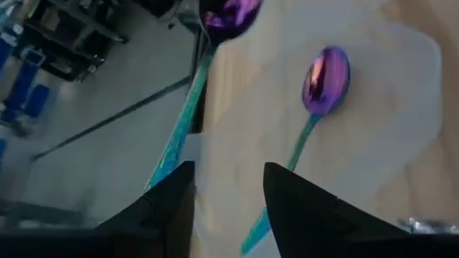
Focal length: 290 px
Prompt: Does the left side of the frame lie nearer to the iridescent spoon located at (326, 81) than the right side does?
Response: No.

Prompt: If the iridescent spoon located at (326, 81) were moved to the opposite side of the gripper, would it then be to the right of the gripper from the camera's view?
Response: No.

